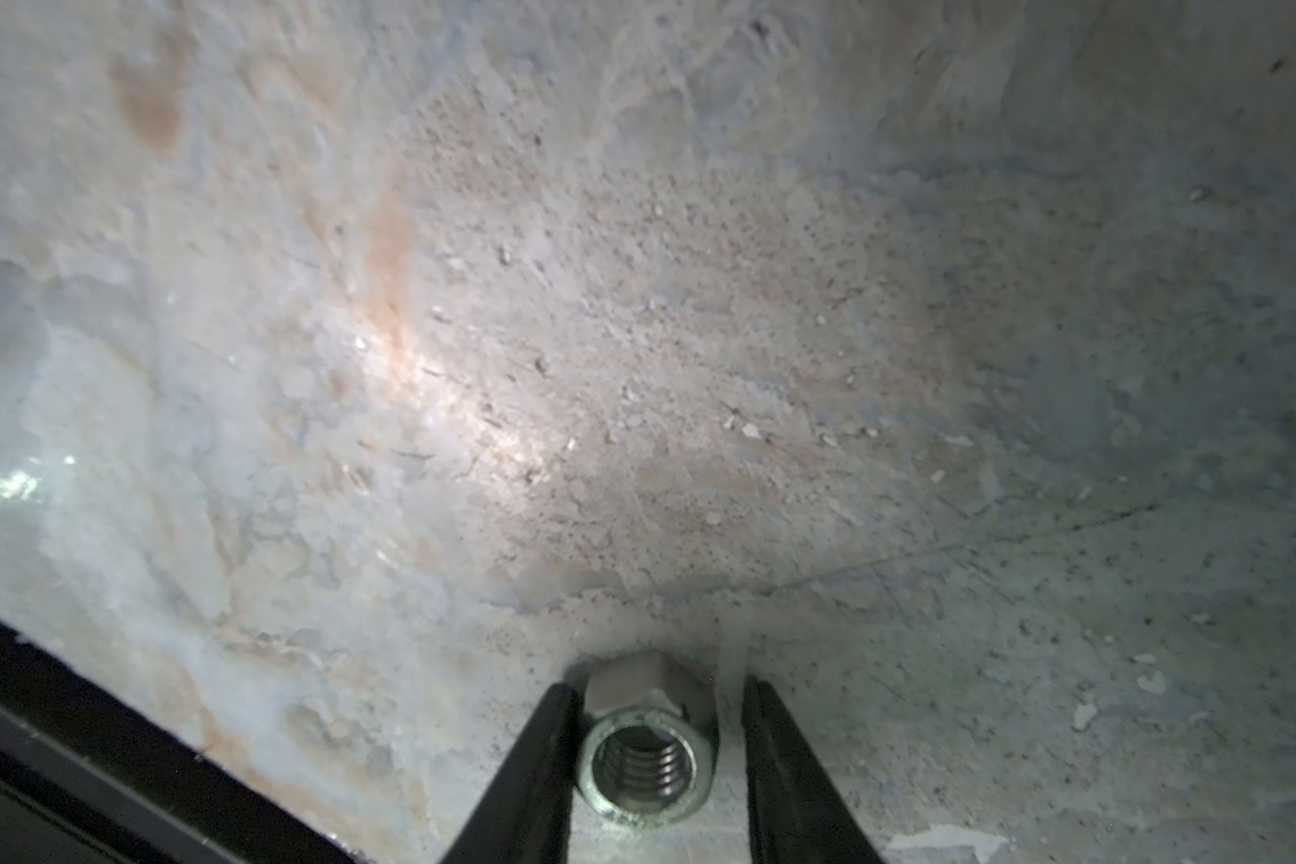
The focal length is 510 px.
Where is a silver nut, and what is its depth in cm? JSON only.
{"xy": [652, 731], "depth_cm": 9.0}
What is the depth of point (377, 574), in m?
0.093
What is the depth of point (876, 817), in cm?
10.0
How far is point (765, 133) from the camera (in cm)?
7.5
